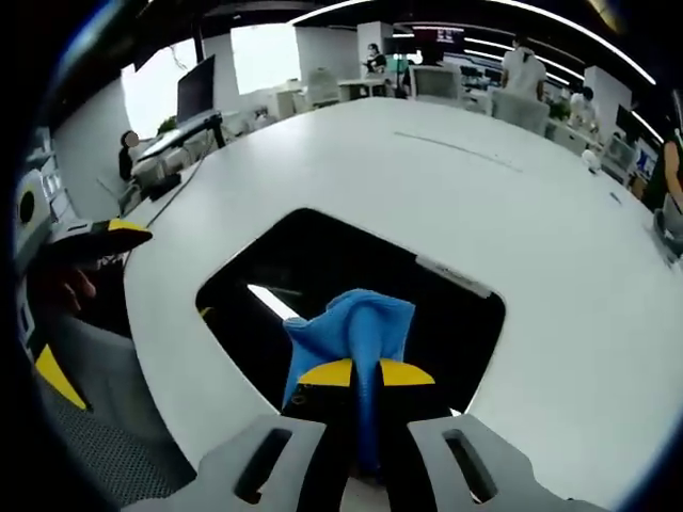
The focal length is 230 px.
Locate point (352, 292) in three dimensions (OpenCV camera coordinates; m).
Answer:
(-0.001, 0.018, 0.130)

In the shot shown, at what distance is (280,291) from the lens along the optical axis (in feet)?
0.559

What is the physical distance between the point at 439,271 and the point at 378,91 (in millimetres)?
4375

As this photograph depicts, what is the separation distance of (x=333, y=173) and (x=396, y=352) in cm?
26.6

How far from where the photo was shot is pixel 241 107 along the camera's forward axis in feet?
11.230

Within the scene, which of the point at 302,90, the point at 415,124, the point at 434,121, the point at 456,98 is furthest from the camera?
the point at 302,90

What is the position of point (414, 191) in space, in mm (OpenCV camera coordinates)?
(74, -87, 262)

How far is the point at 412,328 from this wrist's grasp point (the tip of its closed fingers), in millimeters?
33

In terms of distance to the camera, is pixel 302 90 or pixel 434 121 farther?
pixel 302 90

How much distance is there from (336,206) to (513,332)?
0.712 feet

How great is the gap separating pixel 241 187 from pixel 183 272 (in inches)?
6.98

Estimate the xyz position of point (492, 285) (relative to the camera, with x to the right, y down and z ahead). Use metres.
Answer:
(0.115, 0.020, 0.164)

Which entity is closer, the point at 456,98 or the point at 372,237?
the point at 372,237

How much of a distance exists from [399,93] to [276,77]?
2745 millimetres

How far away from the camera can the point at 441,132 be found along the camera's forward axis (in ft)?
1.477

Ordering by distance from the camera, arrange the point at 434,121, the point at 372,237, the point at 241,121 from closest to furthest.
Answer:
the point at 372,237 → the point at 434,121 → the point at 241,121

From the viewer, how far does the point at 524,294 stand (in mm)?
153

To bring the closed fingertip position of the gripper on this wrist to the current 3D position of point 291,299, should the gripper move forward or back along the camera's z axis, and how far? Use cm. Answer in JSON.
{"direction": "forward", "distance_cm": 3.7}

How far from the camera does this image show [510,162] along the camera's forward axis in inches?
13.49

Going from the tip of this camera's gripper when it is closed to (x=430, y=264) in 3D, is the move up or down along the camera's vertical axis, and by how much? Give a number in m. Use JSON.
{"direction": "up", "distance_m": 0.054}

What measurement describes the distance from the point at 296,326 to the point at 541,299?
0.201 metres

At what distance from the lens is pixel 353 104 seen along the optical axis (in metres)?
0.807

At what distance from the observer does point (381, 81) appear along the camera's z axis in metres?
2.925

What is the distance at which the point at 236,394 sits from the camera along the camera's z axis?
0.120 metres

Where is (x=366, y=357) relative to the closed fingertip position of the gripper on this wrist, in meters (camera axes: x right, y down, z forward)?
(-0.005, -0.006, -0.020)

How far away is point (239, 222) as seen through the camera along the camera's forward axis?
249mm

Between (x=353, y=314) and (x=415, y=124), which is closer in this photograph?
(x=353, y=314)
